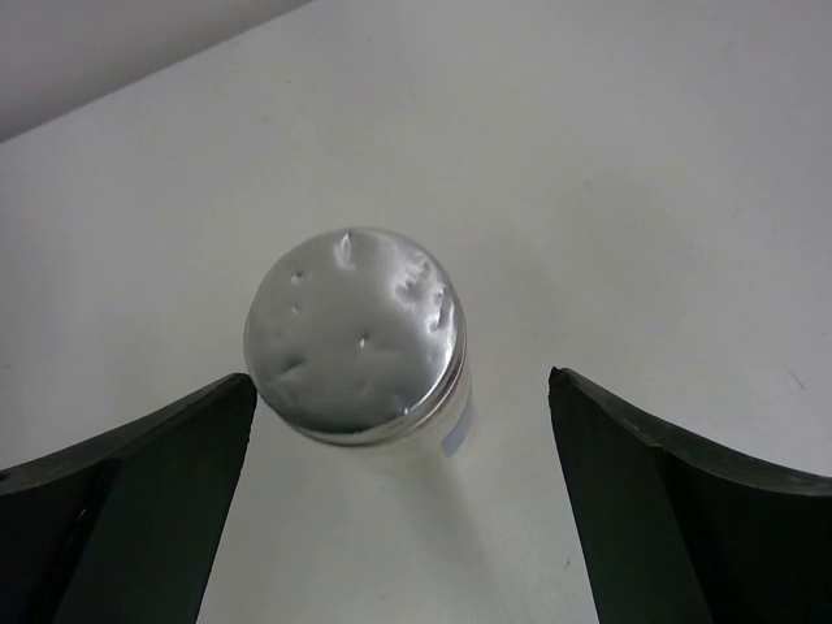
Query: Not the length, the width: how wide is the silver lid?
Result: 5.6 centimetres
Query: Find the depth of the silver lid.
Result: 13.0 centimetres
